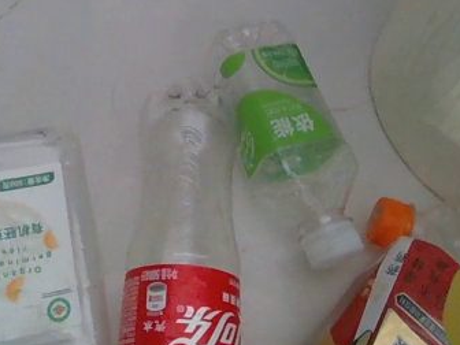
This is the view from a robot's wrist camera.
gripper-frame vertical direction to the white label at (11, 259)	Down.
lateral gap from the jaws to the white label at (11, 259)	8 centimeters left.
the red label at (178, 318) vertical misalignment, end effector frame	13 centimeters down.
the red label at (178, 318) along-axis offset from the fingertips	11 centimeters.
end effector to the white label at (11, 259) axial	14 centimeters.
